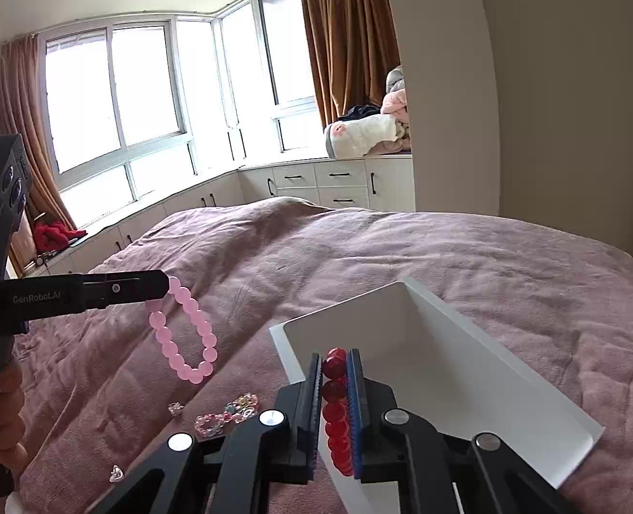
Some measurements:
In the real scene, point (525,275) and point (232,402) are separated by 50.6 cm, point to point.
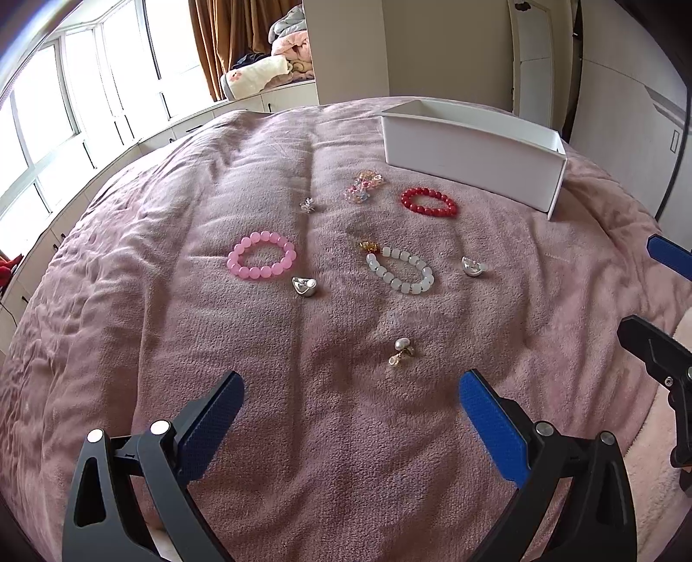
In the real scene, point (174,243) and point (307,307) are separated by 23.0 cm, point to point.
